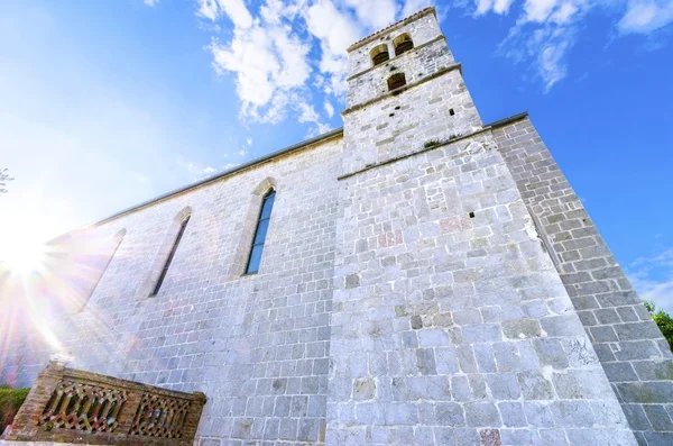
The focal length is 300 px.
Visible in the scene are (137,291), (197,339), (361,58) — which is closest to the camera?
(197,339)

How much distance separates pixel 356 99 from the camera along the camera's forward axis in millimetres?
8219

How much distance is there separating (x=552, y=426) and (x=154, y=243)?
10183 mm

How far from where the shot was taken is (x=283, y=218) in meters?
7.35

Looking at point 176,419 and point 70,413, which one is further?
point 176,419

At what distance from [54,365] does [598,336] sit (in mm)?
6461

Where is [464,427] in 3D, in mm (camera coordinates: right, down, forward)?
(1241, 1972, 2881)

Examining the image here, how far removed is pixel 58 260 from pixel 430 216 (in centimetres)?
1519

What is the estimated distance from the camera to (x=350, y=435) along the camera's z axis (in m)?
3.25

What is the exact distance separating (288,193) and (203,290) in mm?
3118

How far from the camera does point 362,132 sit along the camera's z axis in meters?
6.94

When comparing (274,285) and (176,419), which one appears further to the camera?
(274,285)

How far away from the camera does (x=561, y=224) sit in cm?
495

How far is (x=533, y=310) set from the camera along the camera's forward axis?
10.8ft

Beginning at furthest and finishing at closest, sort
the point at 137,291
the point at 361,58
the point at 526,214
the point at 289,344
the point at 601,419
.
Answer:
the point at 361,58
the point at 137,291
the point at 289,344
the point at 526,214
the point at 601,419

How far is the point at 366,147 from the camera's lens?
256 inches

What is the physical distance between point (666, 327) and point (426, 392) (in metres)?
19.9

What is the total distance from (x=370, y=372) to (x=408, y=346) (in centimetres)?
55

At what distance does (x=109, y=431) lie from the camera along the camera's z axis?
11.9 feet

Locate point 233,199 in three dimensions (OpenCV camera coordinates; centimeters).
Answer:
(-307, -70, 891)

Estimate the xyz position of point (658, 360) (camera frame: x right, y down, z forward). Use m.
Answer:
(3.70, 1.57, 3.43)

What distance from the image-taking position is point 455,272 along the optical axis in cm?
390

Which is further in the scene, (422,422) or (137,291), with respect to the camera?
(137,291)
